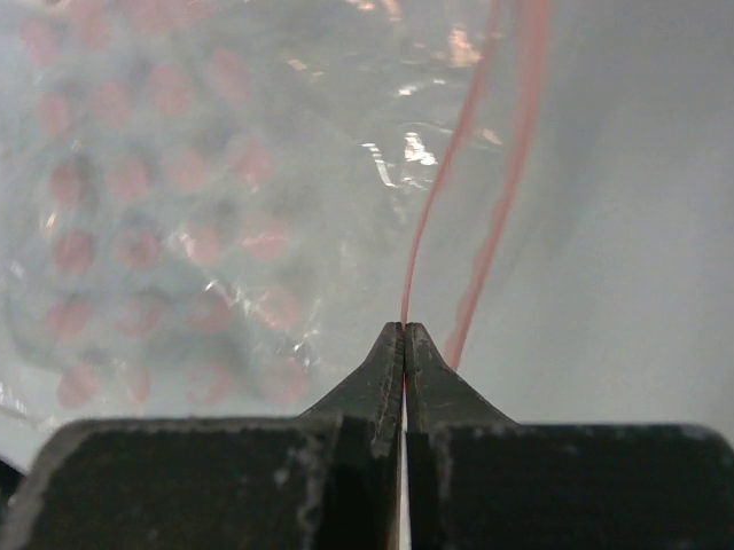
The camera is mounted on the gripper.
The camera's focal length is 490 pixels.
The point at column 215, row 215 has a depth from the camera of 0.29 m.
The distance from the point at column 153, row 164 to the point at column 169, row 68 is 0.06 m.
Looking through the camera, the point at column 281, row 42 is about 0.29 m away.
